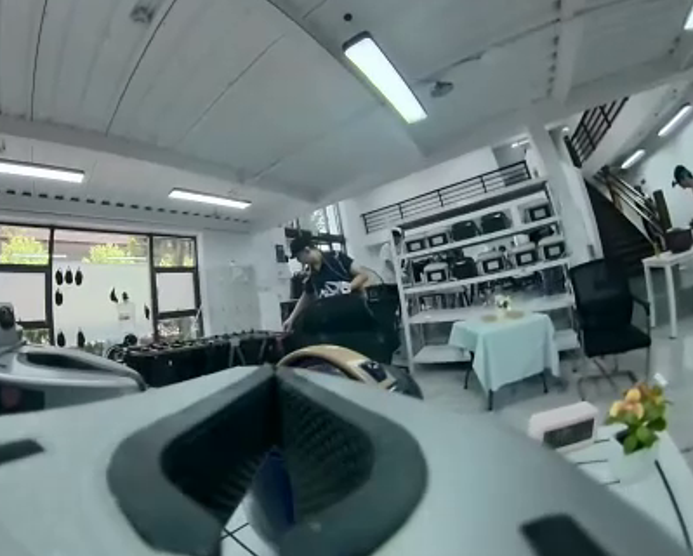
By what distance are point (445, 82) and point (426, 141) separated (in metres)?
1.596

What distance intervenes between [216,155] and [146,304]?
284.5 centimetres

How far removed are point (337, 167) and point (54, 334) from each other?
4.842 meters

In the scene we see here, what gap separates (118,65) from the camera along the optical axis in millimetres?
984

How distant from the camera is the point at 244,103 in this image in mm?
1837

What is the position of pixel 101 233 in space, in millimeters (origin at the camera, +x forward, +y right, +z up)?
(2936, -3788, 602)

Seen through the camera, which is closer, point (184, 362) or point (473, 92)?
point (184, 362)

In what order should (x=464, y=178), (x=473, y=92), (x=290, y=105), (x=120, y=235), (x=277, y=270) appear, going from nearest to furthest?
(x=290, y=105) → (x=473, y=92) → (x=120, y=235) → (x=277, y=270) → (x=464, y=178)

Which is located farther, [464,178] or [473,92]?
[464,178]

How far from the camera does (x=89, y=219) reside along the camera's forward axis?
8.828 feet

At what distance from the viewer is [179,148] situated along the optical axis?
2.157m

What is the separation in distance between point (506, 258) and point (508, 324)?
3.439 ft

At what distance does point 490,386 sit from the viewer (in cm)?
192.1

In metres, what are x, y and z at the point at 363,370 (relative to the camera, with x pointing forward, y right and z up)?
(0.329, 0.024, -0.115)

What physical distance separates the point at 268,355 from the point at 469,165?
26.326ft

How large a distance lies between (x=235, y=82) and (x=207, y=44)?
426 millimetres

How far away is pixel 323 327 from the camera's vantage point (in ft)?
4.307

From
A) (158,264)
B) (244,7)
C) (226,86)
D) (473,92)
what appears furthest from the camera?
(158,264)

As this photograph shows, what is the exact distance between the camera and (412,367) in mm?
3320

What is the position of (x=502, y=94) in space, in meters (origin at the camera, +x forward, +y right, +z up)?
(2.447, 1.868, 1.933)

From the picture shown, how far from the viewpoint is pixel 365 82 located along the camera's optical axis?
1.794 m

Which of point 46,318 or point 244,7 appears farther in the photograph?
point 46,318

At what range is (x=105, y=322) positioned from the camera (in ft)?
9.654
